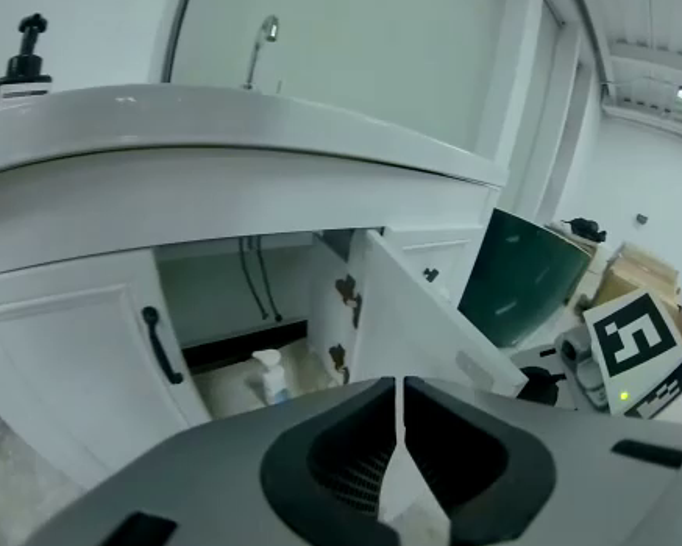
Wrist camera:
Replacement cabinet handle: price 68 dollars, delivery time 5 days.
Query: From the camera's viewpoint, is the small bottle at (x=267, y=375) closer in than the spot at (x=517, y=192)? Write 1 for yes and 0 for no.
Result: 1
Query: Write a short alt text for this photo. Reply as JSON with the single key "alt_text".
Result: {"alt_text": "Wide-angle view from above a gripper, facing a white sink unit and its cupboards"}
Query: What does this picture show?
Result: It shows a gripper in front of a white cabinet with a counter and faucet on top, with a dark green panel and a black-and-white marker off to the right.
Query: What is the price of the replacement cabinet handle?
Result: 68 dollars
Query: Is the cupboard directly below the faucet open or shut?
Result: The cupboard below the faucet is open.
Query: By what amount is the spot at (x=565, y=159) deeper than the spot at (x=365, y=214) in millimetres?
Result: 1464 millimetres.
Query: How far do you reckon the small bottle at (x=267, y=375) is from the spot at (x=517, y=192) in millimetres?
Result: 2385 millimetres.
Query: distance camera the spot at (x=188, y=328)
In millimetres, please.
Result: 826 millimetres.
